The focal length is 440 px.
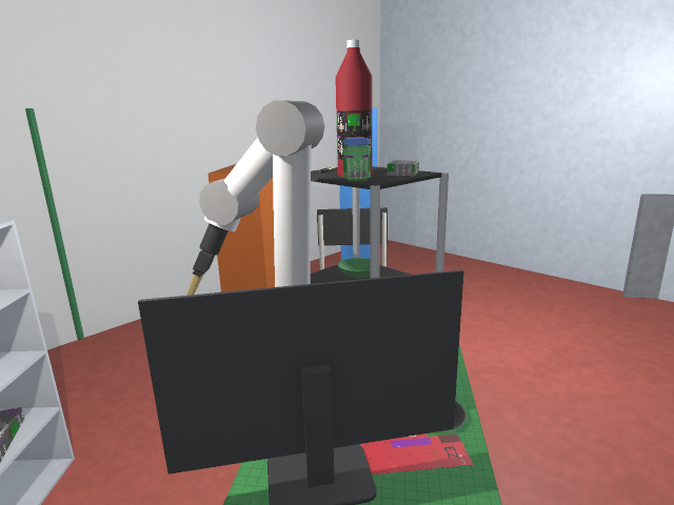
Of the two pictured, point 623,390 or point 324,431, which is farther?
point 623,390

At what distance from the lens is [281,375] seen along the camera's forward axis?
861 mm

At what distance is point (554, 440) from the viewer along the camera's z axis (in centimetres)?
194.0

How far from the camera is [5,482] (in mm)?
1774

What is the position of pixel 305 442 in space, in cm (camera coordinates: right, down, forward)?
(-6.3, 38.4, 89.4)

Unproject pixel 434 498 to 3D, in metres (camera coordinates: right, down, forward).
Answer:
(0.198, 0.501, 0.900)

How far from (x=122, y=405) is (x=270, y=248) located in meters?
1.100

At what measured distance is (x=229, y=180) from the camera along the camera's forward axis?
1017 mm

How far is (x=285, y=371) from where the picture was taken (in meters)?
0.861

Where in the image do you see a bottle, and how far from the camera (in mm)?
[354,101], 1031 mm

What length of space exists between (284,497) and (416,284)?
0.509 metres

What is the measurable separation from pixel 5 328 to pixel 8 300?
0.230 metres

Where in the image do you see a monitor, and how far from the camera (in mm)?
[304,377], 841 mm

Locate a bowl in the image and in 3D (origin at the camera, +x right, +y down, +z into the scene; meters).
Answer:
(356, 265), at (0.058, 0.039, 1.308)

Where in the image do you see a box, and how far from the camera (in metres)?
(402, 167), 1.070 metres

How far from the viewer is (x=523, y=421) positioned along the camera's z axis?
2.062 metres

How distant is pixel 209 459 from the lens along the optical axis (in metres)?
0.886

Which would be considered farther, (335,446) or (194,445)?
(335,446)

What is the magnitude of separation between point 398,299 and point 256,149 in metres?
0.426

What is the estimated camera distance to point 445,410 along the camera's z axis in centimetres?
96.3

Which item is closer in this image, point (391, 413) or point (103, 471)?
point (391, 413)
